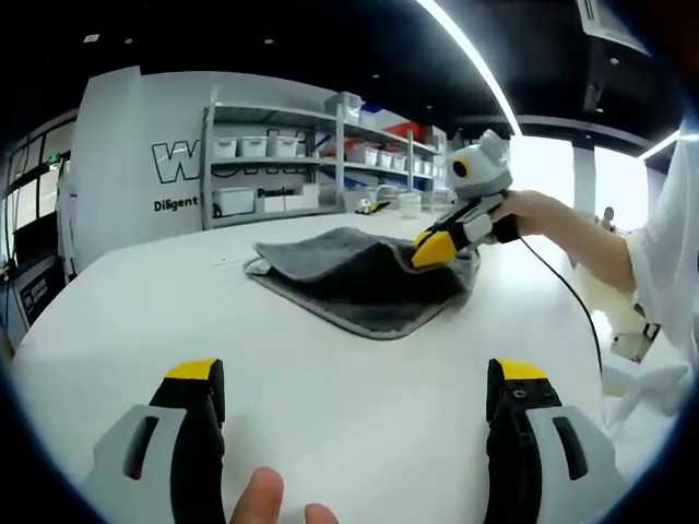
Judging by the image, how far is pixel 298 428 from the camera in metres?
0.108

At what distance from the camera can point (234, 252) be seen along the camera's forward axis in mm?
498

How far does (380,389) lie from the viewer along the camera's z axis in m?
0.142

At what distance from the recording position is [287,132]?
2.617 metres

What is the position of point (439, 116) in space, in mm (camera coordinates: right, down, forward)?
(1881, -3212, 4122)

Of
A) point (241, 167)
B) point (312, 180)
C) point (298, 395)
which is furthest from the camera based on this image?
point (312, 180)

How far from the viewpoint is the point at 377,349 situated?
0.609 feet

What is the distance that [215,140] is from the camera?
5.475 feet

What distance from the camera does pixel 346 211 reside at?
8.331 ft

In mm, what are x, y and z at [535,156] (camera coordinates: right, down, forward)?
(4789, -2783, 4225)

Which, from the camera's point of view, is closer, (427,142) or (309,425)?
(309,425)

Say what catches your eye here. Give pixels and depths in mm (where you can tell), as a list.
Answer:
- white table [131,317]
- grey herringbone towel [350,275]
- lettered wall [175,164]: 1752 mm
- black cable [575,295]

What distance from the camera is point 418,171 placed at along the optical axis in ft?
12.513

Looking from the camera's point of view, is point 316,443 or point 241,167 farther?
point 241,167

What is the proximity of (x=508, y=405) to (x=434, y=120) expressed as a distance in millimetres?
5704

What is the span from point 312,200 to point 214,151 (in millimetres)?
1301

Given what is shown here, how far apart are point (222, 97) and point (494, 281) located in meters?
3.097

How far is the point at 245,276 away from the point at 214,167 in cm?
242.4
